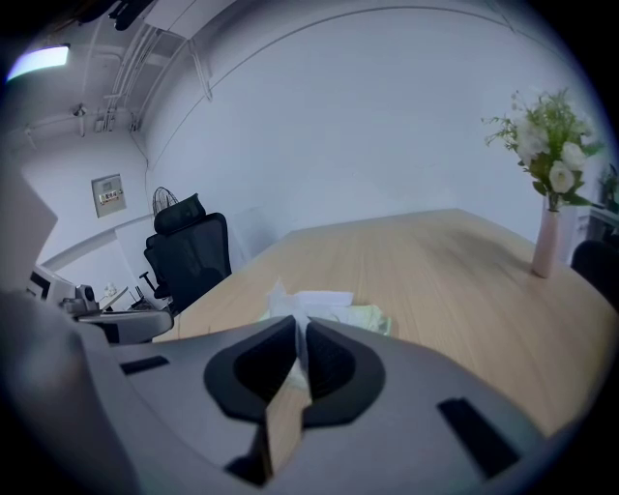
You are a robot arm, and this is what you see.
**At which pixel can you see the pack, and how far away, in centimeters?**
366,317, 14 cm

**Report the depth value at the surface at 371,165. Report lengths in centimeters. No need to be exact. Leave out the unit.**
66

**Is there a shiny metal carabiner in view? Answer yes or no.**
no

